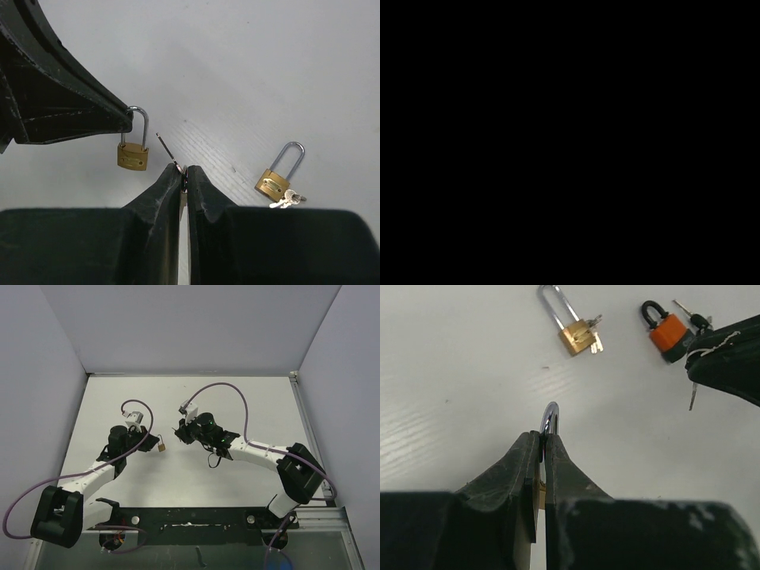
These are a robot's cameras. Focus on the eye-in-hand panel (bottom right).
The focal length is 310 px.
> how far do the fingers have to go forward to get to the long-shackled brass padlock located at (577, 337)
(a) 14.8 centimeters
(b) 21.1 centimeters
a
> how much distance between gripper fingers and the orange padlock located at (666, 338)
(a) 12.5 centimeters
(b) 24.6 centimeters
b
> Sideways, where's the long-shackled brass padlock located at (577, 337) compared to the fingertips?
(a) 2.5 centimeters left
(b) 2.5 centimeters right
b
